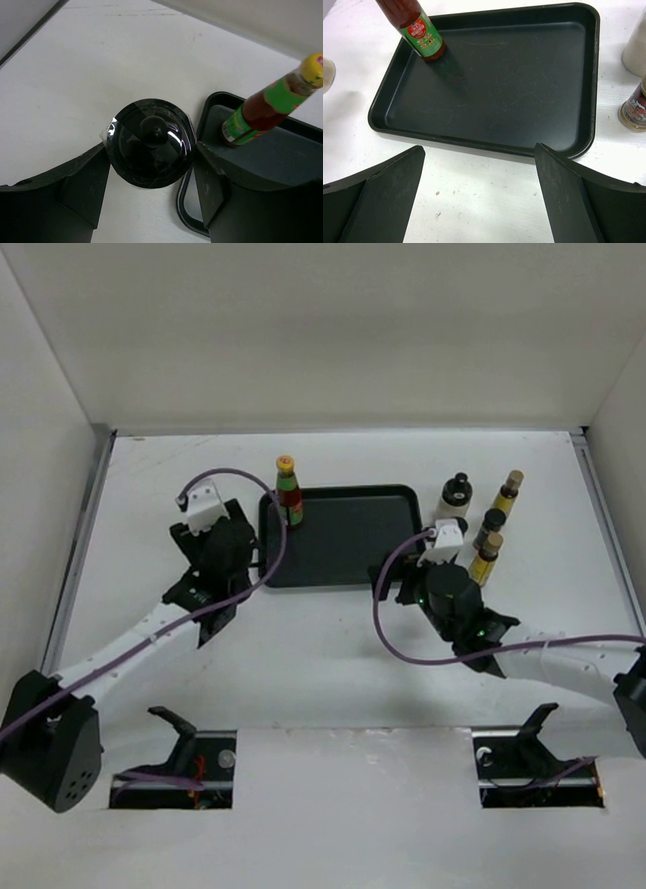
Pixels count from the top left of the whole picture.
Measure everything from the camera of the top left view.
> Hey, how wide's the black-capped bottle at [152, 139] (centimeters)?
5.9 centimeters.
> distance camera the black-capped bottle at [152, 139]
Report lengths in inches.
4.4 inches.
